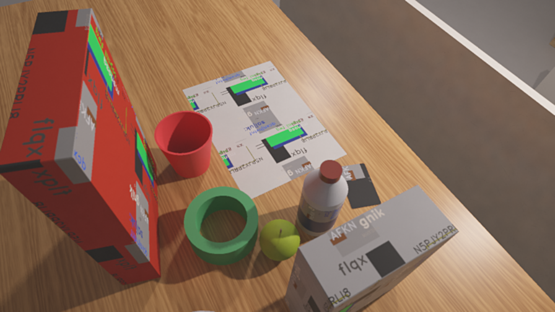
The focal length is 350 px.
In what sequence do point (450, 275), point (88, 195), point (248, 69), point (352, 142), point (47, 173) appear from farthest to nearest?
point (248, 69) → point (352, 142) → point (450, 275) → point (88, 195) → point (47, 173)

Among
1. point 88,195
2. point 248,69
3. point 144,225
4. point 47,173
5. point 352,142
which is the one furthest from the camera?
point 248,69

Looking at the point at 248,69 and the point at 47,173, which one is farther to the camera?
the point at 248,69

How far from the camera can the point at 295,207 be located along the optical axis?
23.09 inches

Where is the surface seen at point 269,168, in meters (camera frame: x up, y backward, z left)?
(-0.023, -0.629, 0.015)

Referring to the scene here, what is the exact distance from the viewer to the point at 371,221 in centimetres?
35.7

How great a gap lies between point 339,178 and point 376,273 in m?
0.153

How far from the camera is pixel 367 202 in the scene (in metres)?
0.598

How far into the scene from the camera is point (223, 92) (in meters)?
0.735

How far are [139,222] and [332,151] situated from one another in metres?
0.367

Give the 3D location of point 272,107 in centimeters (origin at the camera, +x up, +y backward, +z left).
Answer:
(9.9, -71.7, 1.1)

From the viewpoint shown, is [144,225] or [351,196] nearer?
[144,225]

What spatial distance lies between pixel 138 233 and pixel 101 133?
14.0 centimetres

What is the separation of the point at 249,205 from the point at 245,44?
45.6cm

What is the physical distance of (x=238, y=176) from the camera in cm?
61.6

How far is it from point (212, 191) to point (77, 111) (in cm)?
27.5

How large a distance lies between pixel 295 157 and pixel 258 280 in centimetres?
23.1

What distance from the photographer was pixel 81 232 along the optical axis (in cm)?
35.6

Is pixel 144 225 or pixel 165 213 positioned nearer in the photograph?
pixel 144 225

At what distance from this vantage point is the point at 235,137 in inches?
26.26

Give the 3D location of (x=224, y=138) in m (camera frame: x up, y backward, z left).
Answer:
(0.032, -0.663, 0.100)

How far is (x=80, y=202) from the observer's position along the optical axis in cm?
31.3

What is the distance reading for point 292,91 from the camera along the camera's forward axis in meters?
0.746
